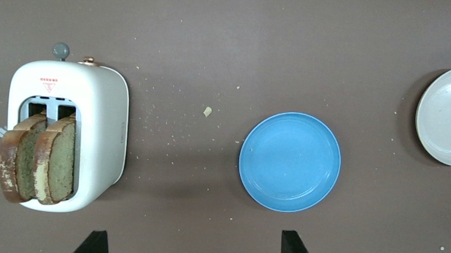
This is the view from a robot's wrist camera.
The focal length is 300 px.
Q: Which direction, right or left, would a camera pan that heads away from the toaster?
A: right
Q: Which side of the gripper, from the camera's view, would an incorrect description put the toaster on, left or right?
A: right
